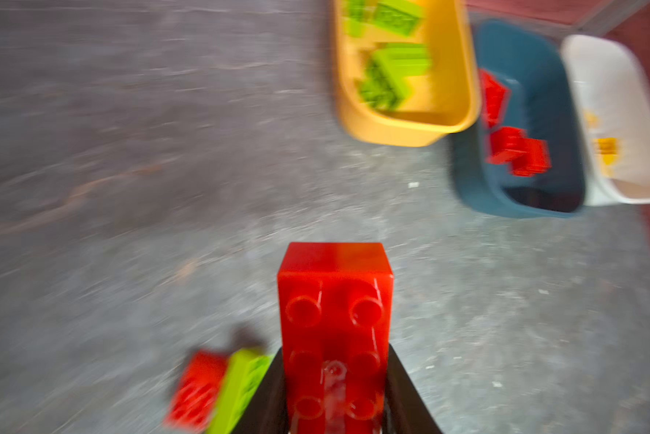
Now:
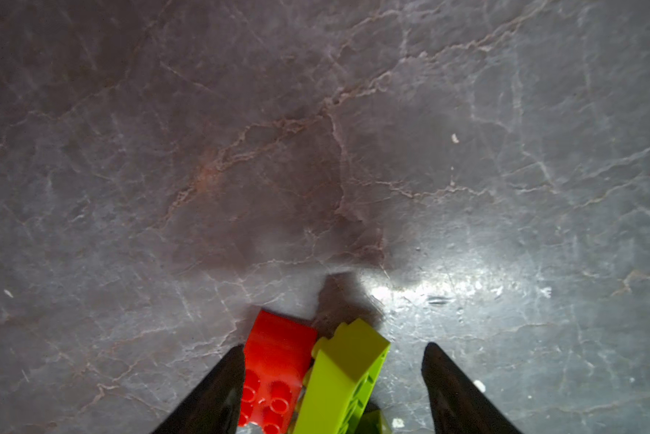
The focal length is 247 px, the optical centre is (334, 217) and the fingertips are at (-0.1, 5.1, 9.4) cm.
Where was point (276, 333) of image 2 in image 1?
[206, 360]
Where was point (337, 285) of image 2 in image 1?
[245, 328]
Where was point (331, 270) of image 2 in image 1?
[242, 319]
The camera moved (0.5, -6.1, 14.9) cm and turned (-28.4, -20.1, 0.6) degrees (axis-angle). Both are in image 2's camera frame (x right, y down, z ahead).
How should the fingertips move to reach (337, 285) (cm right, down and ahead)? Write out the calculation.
In image 1: (245, 328)
Lens distortion: small, but non-square pixels can throw off triangulation
Depth by eye ~ 12.2 cm
Right of the camera ~ 0.2 cm
Down from the camera ~ 3.1 cm
Offset = (right, down, depth) - fingertips = (0.2, 3.1, 12.2) - (-0.1, 5.1, 9.4) = (0.3, -2.0, 2.8) cm
Between the fingers? no
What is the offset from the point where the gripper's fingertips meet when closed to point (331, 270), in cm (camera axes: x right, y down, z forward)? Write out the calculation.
In image 1: (242, 319)
Lens distortion: small, but non-square pixels can throw off triangulation
Depth by eye ~ 12.0 cm
Right of the camera ~ -0.1 cm
Down from the camera ~ 2.4 cm
Offset = (right, down, depth) - fingertips = (-0.1, 2.4, 12.0) - (-0.1, 5.1, 9.4) = (0.0, -2.7, 2.6) cm
Between the fingers? no
